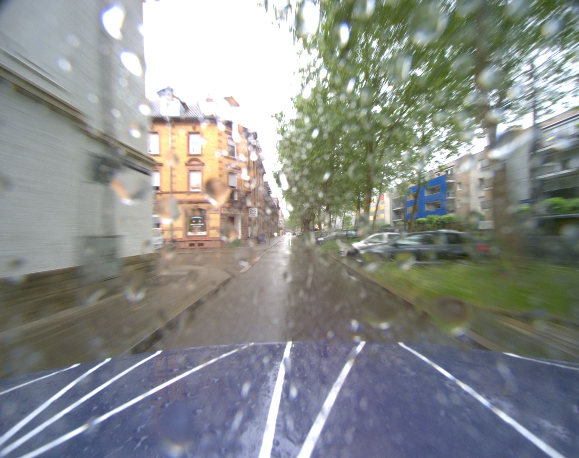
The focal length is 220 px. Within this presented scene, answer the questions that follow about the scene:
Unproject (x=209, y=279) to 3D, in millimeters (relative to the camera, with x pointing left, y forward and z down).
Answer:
(2741, 7368, 1739)

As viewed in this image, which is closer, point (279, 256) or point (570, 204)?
point (279, 256)

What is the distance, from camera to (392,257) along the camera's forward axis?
779 centimetres

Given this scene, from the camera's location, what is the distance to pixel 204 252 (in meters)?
17.1

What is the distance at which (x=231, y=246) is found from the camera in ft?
65.0

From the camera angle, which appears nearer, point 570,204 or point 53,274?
point 53,274

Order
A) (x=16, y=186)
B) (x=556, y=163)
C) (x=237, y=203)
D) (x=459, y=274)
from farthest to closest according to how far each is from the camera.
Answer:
(x=556, y=163) > (x=237, y=203) > (x=459, y=274) > (x=16, y=186)

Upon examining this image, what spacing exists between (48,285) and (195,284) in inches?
126

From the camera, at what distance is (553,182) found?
21403 mm

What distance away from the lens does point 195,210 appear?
19.1 m

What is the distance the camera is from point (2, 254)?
318 centimetres

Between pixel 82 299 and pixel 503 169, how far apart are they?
126ft

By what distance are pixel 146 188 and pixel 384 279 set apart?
794cm

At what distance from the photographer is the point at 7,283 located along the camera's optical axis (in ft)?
10.5

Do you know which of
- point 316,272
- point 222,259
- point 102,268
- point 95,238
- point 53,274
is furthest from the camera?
point 222,259

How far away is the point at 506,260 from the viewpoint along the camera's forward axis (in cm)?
470

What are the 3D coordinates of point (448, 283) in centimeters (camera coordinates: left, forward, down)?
(-416, 567, 144)

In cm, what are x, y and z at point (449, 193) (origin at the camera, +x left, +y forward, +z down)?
(-2773, 3786, -622)

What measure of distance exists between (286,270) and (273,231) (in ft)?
146

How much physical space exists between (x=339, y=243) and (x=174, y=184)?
14971mm

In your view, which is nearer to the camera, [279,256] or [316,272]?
[316,272]

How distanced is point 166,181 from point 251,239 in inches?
374

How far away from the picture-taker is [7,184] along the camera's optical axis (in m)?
3.26
